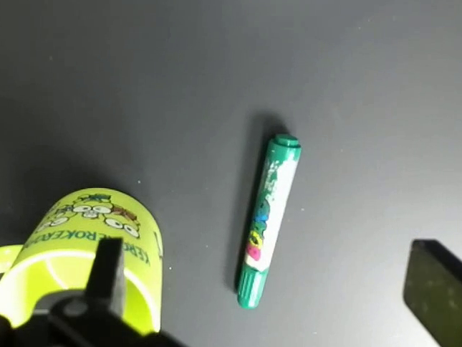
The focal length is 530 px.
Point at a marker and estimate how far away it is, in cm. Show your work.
Location: (269, 211)
Edges: (244, 308), (288, 134)
Size in pixels = √((288 - 244)² + (308 - 134)²) = 179 px
Physical size ≈ 11.9 cm
Distance = focal length · physical size / size in pixels = 530 · 11.9 / 179 = 35.2 cm
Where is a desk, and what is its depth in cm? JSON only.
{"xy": [389, 115], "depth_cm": 32.1}
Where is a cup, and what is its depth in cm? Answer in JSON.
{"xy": [78, 236], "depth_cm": 26.6}
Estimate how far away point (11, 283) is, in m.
0.262
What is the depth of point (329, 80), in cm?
31.5
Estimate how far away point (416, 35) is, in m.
0.305
